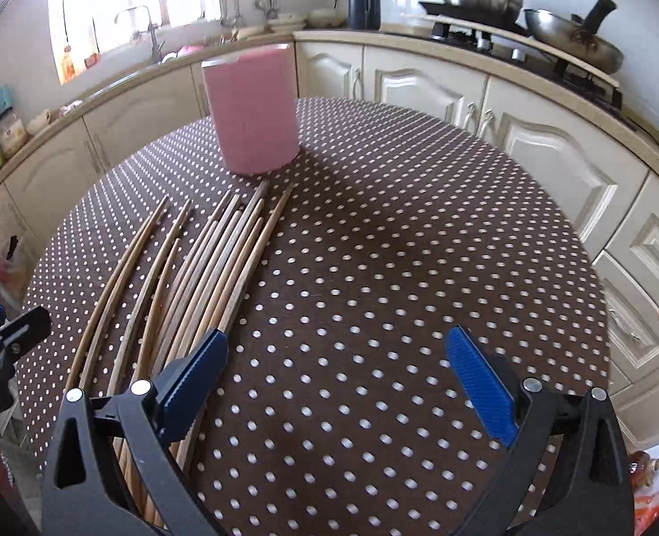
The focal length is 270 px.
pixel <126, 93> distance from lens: 58 cm.
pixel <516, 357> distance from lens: 12 cm.
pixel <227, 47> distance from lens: 70 cm.
